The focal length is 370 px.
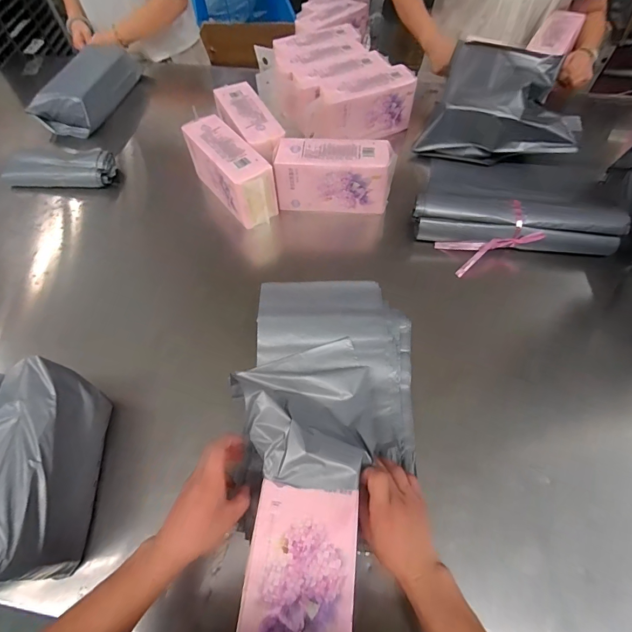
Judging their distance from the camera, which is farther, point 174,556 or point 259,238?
point 259,238

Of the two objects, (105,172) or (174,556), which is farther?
(105,172)

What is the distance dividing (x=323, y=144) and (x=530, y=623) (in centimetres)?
87.3

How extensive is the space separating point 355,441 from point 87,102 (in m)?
1.118

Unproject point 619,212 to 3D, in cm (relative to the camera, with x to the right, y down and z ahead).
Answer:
(66.7, -22.7, 81.2)

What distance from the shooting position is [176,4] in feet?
3.822

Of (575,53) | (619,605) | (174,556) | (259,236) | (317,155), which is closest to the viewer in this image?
(174,556)

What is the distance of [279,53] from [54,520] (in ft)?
3.743

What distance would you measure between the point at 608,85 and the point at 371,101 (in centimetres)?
129.9

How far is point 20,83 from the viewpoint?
1.254 metres

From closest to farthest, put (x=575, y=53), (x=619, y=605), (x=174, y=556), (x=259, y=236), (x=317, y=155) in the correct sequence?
(x=174, y=556) < (x=619, y=605) < (x=317, y=155) < (x=259, y=236) < (x=575, y=53)

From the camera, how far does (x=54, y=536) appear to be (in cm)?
47.3

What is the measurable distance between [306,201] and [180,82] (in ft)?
2.966

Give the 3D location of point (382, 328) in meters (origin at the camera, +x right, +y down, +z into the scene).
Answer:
(0.120, 0.022, 0.668)

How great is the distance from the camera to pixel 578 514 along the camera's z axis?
0.554 metres

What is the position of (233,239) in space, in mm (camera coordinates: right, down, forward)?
(-193, -178, 861)

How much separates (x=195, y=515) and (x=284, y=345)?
0.305 metres

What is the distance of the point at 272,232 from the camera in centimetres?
86.8

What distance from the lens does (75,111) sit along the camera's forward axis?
3.245 feet

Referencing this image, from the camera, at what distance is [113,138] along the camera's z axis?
104.7 centimetres

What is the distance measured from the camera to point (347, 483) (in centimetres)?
47.2

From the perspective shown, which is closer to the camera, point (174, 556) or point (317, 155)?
point (174, 556)

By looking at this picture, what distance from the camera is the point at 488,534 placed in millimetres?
502
